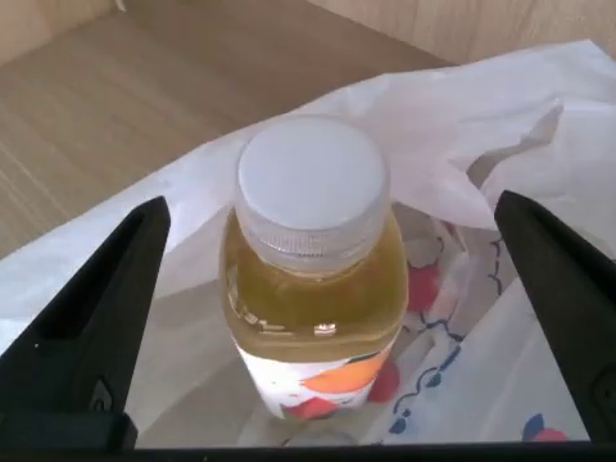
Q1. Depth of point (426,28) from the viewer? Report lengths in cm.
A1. 37.0

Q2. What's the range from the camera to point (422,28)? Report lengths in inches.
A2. 14.6

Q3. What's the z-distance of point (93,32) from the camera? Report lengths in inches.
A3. 17.3

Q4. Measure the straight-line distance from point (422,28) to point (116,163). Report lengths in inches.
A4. 11.3

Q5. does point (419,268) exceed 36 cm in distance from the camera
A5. No.

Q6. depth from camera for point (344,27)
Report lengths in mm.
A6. 431

